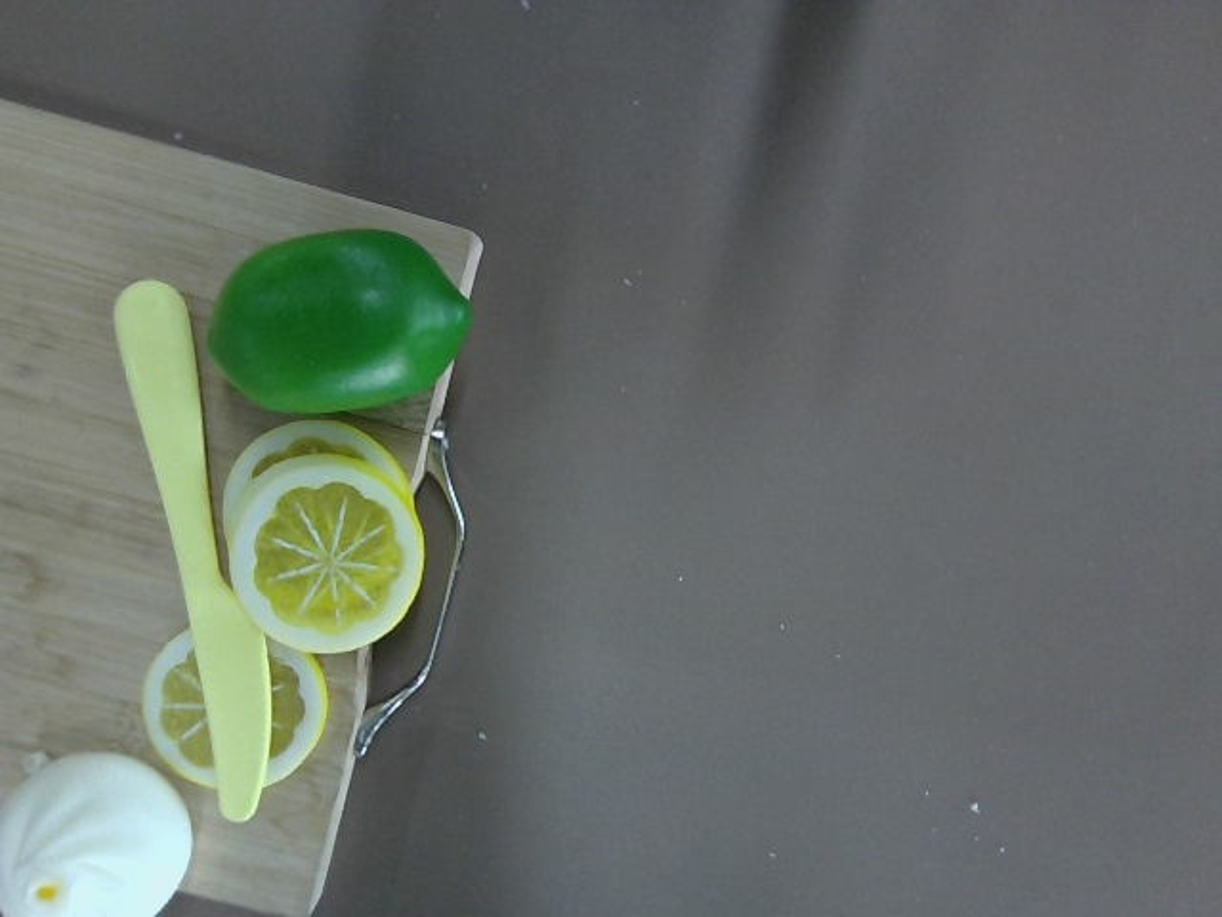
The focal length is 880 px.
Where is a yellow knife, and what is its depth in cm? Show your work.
Pixel: (149, 310)
Opposite edges: (145, 282), (258, 799)
Span in pixels = √((258 - 145)² + (799 - 282)²) = 529 px
Real span ≈ 16.7 cm
Depth = focal length · real span / span in pixels = 880 · 16.7 / 529 = 27.8 cm
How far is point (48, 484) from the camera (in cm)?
27.8
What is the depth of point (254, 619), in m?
0.269
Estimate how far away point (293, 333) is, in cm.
22.9
